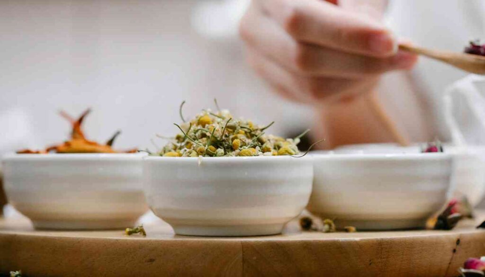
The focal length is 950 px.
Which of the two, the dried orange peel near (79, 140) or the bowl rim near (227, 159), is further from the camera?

The dried orange peel is deeper.

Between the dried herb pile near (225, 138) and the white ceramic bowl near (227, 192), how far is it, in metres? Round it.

0.05 metres

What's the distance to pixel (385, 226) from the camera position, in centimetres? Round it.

Close to 56 centimetres.

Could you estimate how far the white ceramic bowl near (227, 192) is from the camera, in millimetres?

About 502 millimetres.

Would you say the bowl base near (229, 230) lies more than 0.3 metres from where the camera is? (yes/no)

Yes

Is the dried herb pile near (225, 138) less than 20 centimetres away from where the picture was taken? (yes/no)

No

